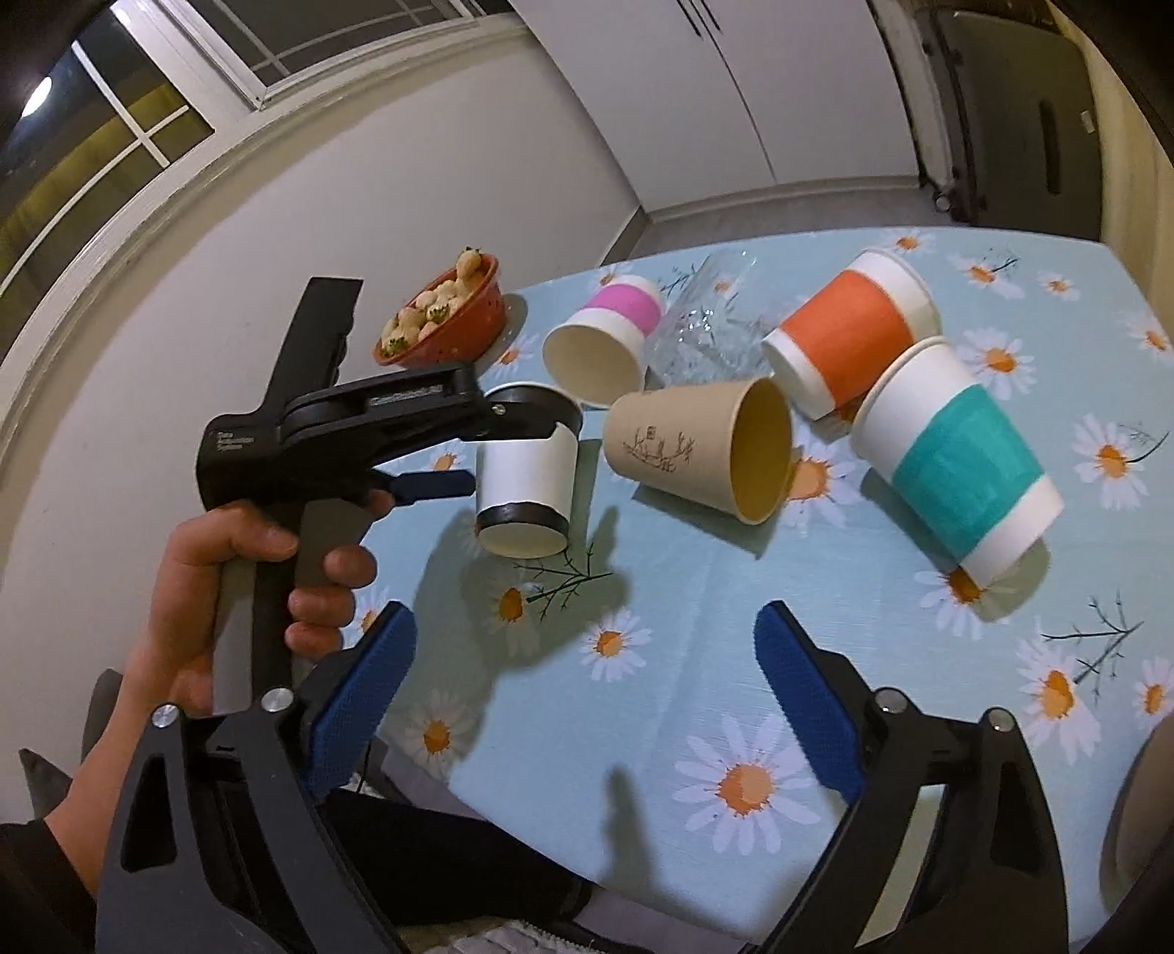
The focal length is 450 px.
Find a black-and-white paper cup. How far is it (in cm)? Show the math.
Pixel: (523, 478)
Edges: (477, 464), (573, 476)
Apparent size = √((573 - 477)² + (476 - 464)²) = 97 px
True size ≈ 5.8 cm
Distance = focal length · true size / apparent size = 450 · 5.8 / 97 = 26.9 cm
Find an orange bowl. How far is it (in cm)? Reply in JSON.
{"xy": [467, 336], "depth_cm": 45.3}
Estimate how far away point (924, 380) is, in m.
0.136
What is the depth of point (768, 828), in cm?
13.5
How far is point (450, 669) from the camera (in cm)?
26.7
